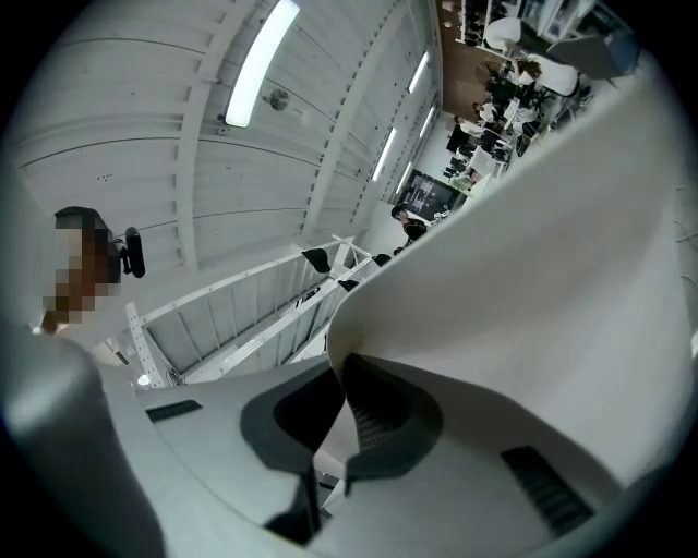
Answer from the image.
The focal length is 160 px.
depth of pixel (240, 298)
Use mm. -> 1005 millimeters
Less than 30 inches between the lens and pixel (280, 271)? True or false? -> false
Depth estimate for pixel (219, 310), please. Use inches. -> 34.5 inches
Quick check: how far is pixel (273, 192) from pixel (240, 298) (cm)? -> 149.1 centimeters
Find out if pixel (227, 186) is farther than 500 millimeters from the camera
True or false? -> true
